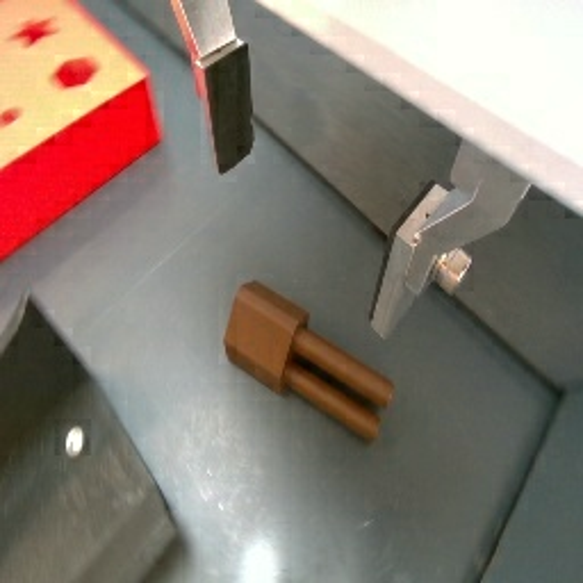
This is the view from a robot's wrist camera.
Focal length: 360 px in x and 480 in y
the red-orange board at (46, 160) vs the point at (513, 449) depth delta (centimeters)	4.7
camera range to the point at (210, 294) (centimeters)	25.9
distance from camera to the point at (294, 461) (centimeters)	21.1
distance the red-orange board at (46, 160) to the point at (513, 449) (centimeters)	35.1
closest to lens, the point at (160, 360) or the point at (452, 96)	point at (452, 96)
